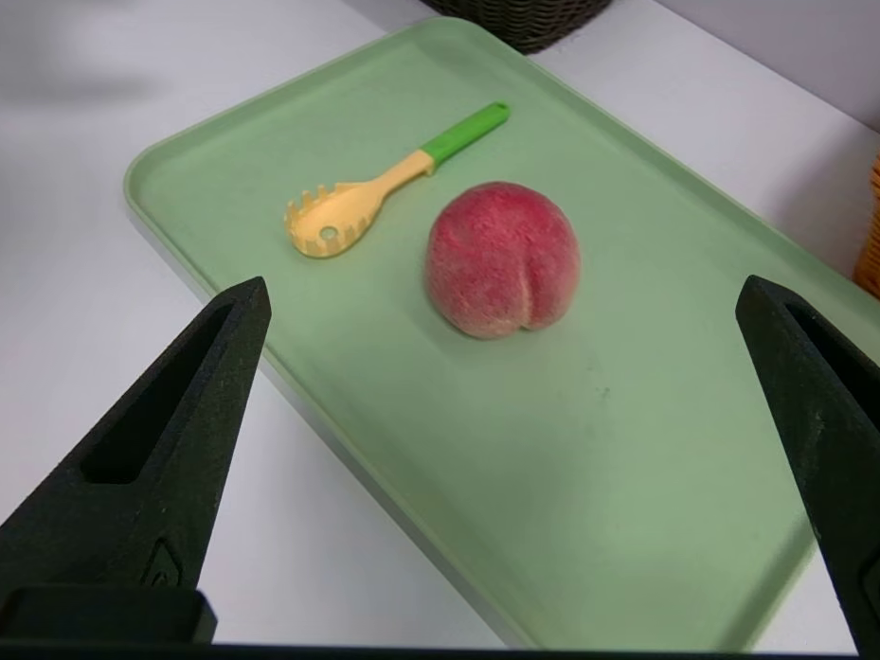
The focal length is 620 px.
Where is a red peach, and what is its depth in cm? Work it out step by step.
Location: (502, 258)
Edge pixels: (424, 271), (578, 246)
Apparent size = sqrt((578 - 424)^2 + (271 - 246)^2) = 156 px
Physical size ≈ 7.0 cm
Depth = focal length * physical size / apparent size = 620 * 7.0 / 156 = 27.8 cm
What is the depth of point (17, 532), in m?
0.065
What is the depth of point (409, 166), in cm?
35.4
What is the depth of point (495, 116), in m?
0.388
